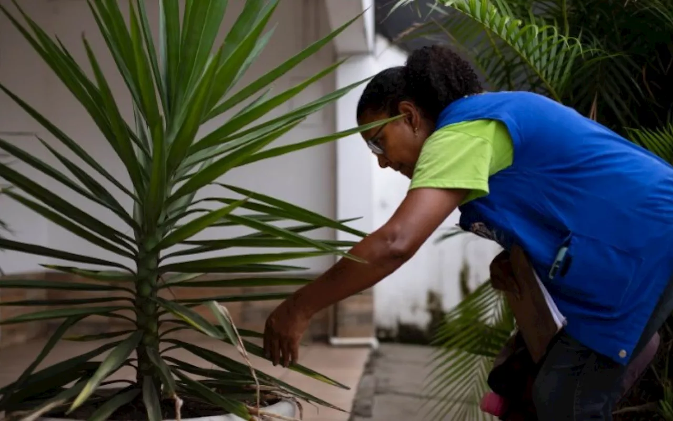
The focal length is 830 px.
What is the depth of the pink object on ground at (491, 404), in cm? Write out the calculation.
Edge pixels: (481, 398), (506, 410)
True size ≈ 6.1 cm
Apparent size = √((506 − 481)² + (410 − 398)²) = 28 px
Distance from the camera = focal length × true size / apparent size = 830 × 6.1 / 28 = 180.8 cm
